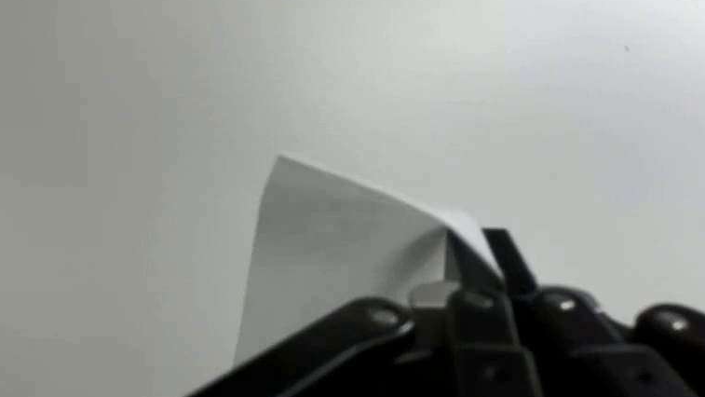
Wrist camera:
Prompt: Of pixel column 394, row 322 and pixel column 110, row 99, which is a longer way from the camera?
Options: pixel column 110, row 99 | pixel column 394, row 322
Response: pixel column 110, row 99

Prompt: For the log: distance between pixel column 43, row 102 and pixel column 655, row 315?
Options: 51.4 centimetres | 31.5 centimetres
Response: 31.5 centimetres

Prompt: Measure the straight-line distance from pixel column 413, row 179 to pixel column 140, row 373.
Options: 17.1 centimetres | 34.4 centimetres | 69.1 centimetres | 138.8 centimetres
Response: 17.1 centimetres

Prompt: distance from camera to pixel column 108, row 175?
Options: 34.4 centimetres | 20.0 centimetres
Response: 34.4 centimetres

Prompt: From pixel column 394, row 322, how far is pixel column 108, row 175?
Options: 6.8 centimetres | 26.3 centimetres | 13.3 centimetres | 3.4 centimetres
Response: 26.3 centimetres

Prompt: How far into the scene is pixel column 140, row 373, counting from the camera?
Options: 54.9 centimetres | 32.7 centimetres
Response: 32.7 centimetres

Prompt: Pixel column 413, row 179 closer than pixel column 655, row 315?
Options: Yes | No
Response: No

